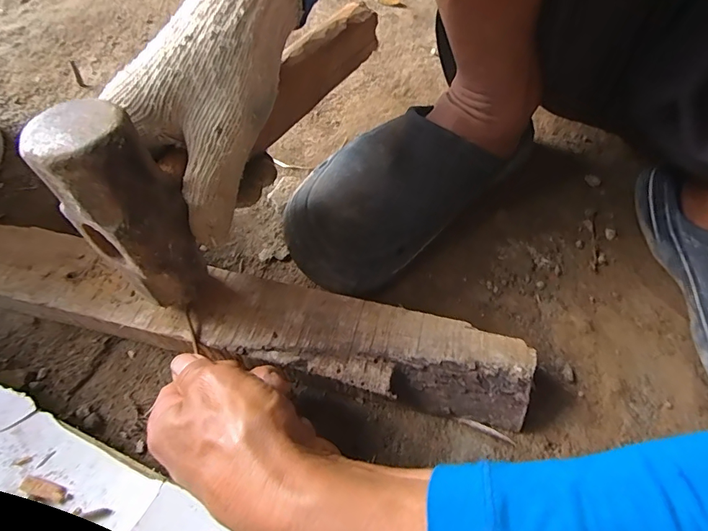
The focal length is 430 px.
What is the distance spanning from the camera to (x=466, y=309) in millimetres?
328

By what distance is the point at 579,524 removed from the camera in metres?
0.14

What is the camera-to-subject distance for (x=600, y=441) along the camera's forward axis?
0.901ft

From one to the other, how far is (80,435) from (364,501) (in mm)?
189

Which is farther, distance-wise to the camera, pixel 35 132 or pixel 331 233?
pixel 331 233

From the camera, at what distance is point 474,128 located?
32.8 cm

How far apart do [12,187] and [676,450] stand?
0.49 meters

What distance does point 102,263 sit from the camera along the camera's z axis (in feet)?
1.00

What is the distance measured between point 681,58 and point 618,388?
0.21 metres

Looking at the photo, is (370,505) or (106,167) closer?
(370,505)

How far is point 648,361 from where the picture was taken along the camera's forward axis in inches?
12.31

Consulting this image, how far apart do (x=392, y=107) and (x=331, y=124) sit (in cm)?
7.2

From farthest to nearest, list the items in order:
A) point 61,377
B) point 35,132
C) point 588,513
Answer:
1. point 61,377
2. point 35,132
3. point 588,513

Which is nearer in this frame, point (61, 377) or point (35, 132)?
point (35, 132)

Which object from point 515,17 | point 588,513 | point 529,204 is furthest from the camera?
point 529,204

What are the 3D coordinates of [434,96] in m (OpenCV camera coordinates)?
(0.092, -0.191, 0.487)

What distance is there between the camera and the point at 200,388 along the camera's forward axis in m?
0.20

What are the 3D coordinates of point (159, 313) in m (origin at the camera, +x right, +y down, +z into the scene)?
(-0.125, 0.031, 0.282)

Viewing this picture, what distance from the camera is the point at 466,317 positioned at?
324 millimetres

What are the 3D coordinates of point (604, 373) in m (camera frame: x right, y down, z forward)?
(0.176, 0.076, 0.302)

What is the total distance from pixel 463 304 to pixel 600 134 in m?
0.28

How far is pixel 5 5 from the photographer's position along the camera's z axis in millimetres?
578

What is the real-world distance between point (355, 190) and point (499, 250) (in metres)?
0.13
